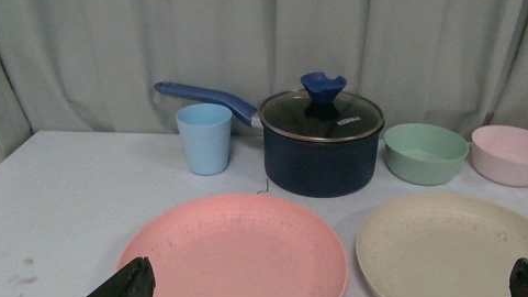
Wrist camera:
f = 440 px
Along the approach axis only, how far from the fingertips to the pink plate located at (250, 266) in meters? About 0.271 m.
Ignoring left-right and up-down, how far ahead of the fingers along the tool axis is the beige plate located at (438, 255) in meters? Close to 0.290 m.
Work out how far left or right the pink plate located at (250, 266) is from the claw. Report lengths in meters. I'd say 0.042 m to the left.
Which way should I jog the tool to line it up with the beige plate located at (438, 255), left or right? Right, that's it.
